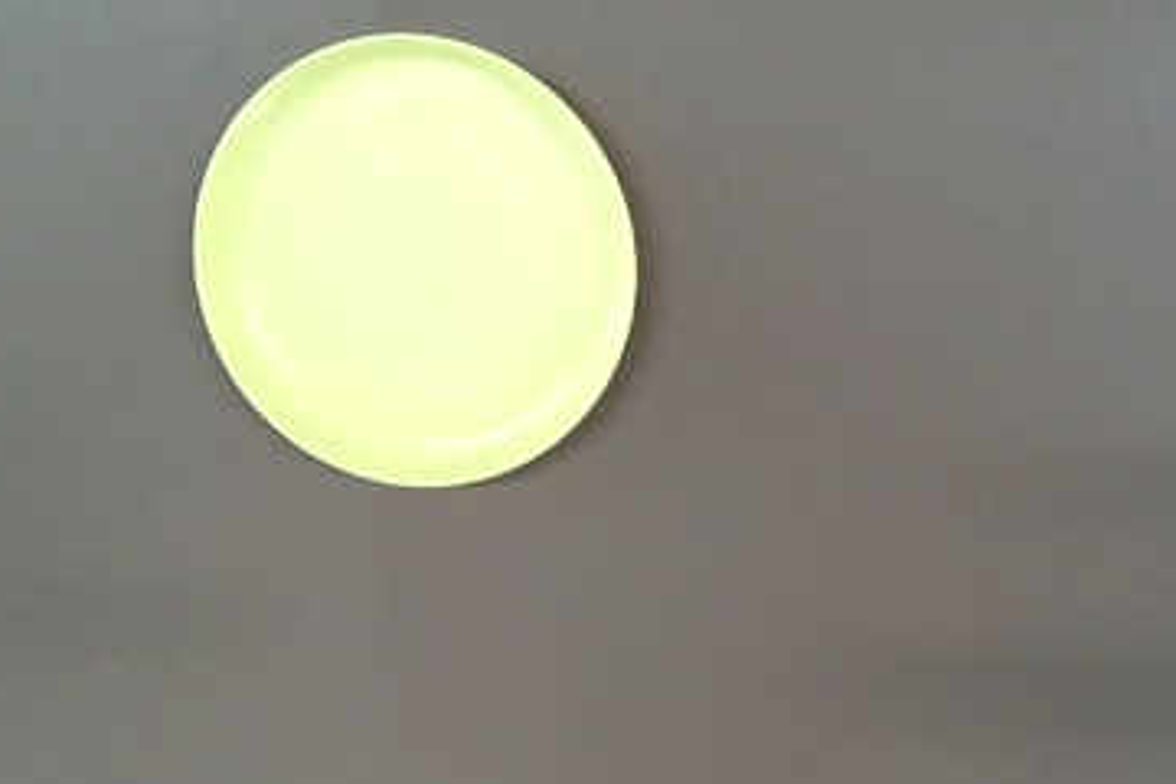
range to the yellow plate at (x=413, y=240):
53.9 cm
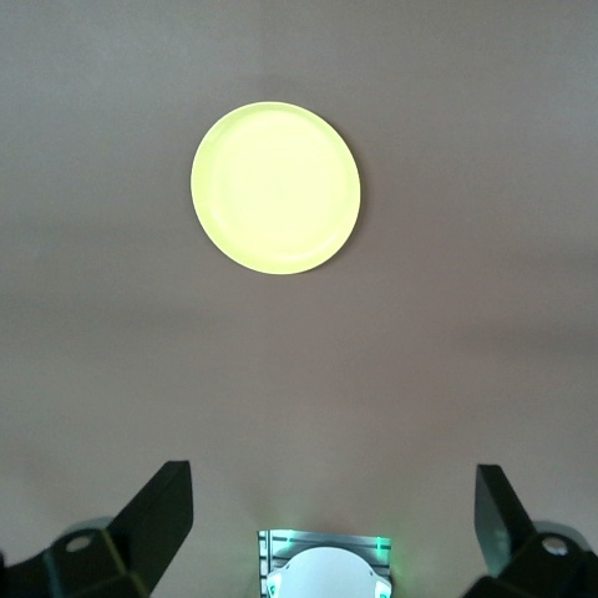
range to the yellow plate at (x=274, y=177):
53.6 cm
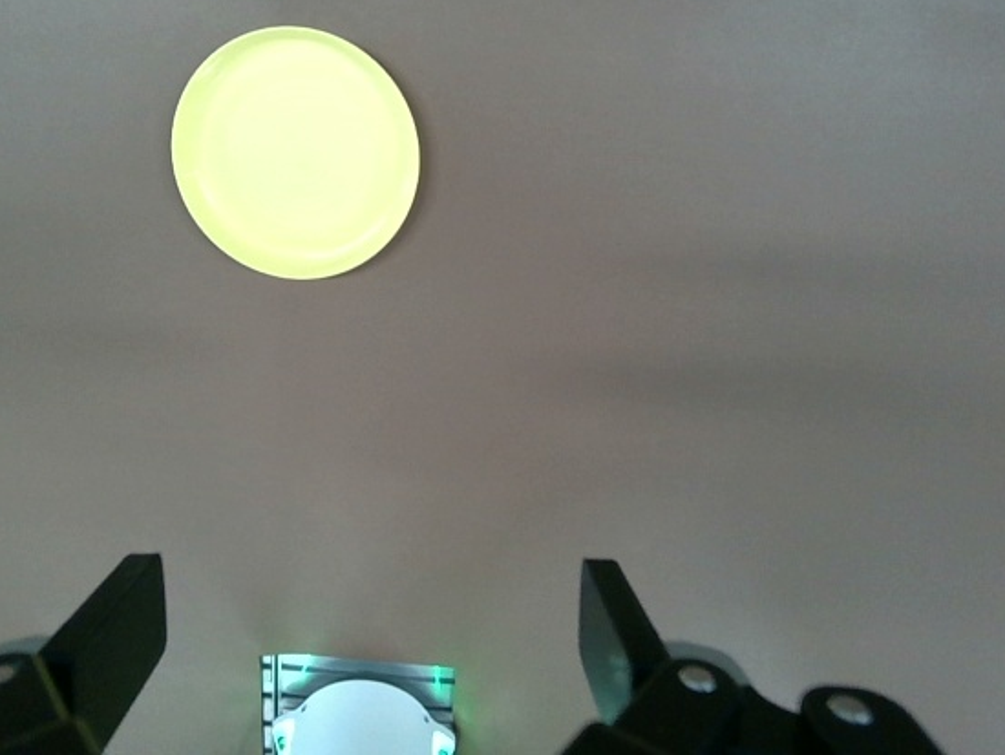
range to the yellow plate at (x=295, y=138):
53.7 cm
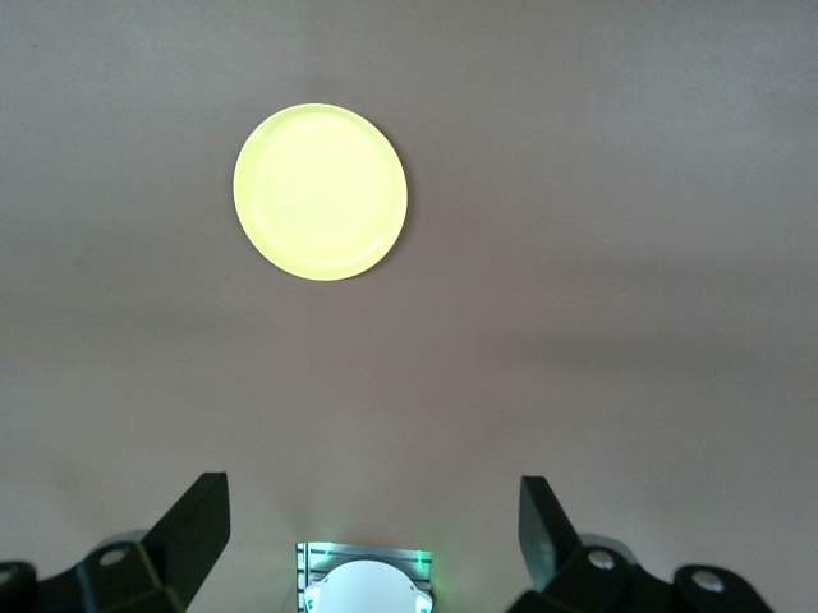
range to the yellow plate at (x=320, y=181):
53.7 cm
